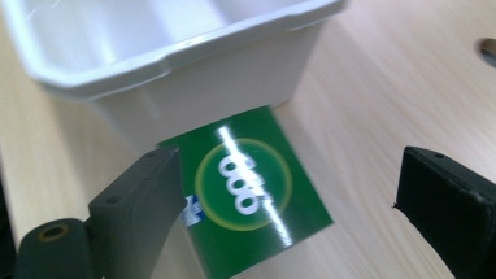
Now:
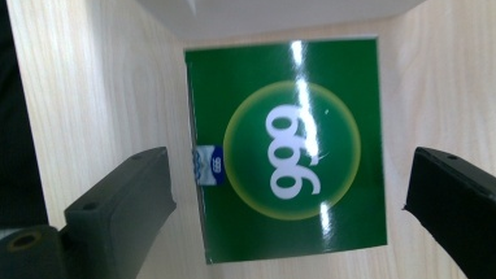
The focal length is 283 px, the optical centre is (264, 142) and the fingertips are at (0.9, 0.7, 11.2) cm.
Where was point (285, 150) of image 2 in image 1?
[239, 182]
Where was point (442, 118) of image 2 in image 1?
[350, 151]
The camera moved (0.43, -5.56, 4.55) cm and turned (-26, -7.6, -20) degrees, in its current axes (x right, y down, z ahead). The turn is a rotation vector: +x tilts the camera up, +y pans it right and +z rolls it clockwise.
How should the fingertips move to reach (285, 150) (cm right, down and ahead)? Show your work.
Same point in image 1: (239, 182)
Lens distortion: small
Without the rotation = (239, 182) rotated by (26, 7.6, 20) degrees = (287, 48)
Parallax in y = 48 - 150 = -102 px
Pixels from centre = 48 - 142 = -94 px
Depth = (focal length * move down - pixels from centre * move ahead) / parallax = (283 * (-5.56) - (-94) * 4.55) / (-102) = (-1573.48 - (-427.7)) / (-102) = -1145.78 / (-102) = 11.2 cm
Right of the camera = (x - centre x) * depth / focal length = (285 - 264) * 11.2 / 283 = 0.8 cm
Down from the camera = (y - centre y) * depth / focal length = (150 - 142) * 11.2 / 283 = 0.3 cm
Offset = (right, down, depth) - fingertips = (0.8, 0.3, 11.2) - (0.9, 0.7, 11.2) = (-0.1, -0.4, 0.0) cm
Would the fingertips close on that exact spot? yes
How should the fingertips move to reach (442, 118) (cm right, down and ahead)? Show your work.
Same point in image 1: (350, 151)
Lens distortion: small
Without the rotation = (350, 151) rotated by (26, 7.6, 20) degrees = (415, 56)
Parallax in y = 56 - 118 = -62 px
Pixels from centre = 56 - 142 = -86 px
Depth = (focal length * move down - pixels from centre * move ahead) / parallax = (283 * (-5.56) - (-86) * 4.55) / (-62) = (-1573.48 - (-391.3)) / (-62) = -1182.18 / (-62) = 19.1 cm
Right of the camera = (x - centre x) * depth / focal length = (442 - 264) * 19.1 / 283 = 12.0 cm
Down from the camera = (y - centre y) * depth / focal length = (118 - 142) * 19.1 / 283 = -1.6 cm
Offset = (right, down, depth) - fingertips = (12.0, -1.6, 19.1) - (0.9, 0.7, 11.2) = (11.1, -2.3, 7.9) cm
Would the fingertips close on that exact spot? no
